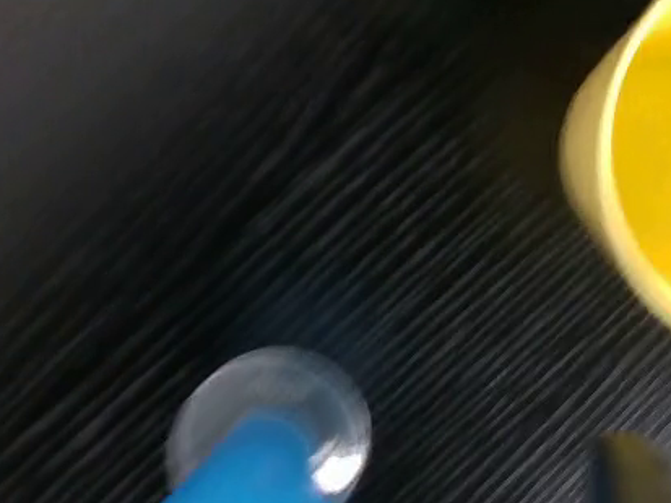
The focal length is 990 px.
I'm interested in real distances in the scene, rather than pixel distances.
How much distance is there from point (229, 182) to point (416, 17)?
0.070 m

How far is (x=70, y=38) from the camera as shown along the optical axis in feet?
0.922

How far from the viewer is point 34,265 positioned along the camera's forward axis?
0.281 metres

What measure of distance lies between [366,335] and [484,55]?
8.5cm

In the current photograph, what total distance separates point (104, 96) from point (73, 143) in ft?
0.051

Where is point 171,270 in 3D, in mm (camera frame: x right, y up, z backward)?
(-46, -5, -279)

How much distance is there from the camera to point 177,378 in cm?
28.0

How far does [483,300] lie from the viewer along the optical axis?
0.902ft

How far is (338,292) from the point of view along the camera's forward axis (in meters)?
0.277

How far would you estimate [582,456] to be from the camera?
0.275m

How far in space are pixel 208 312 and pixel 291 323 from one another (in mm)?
23

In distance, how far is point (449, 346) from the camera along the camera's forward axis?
27.5 centimetres

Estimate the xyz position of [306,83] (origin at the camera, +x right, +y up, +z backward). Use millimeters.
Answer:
(-8, 47, -277)

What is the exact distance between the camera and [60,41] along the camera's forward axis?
0.923 ft

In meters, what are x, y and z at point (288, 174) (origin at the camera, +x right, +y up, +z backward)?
(-0.013, 0.022, -0.277)

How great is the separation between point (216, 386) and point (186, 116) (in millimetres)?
76

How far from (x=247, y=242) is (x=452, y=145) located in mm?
63

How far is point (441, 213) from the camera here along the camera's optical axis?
27.5 cm
